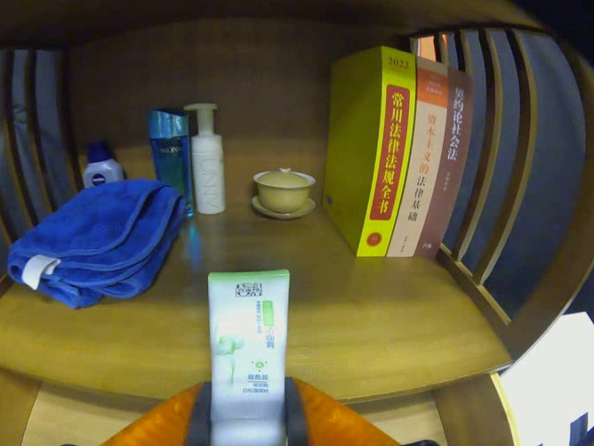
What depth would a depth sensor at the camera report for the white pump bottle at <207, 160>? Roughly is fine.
around 41 cm
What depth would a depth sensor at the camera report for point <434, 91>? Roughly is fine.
around 27 cm
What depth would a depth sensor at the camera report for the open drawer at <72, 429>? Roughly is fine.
around 17 cm
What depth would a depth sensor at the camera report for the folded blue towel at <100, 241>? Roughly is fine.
around 24 cm
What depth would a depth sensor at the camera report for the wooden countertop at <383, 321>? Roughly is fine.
around 26 cm
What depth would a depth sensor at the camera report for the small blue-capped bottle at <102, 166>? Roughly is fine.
around 39 cm
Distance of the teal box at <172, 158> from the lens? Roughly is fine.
around 38 cm
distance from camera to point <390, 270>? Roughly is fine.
around 34 cm
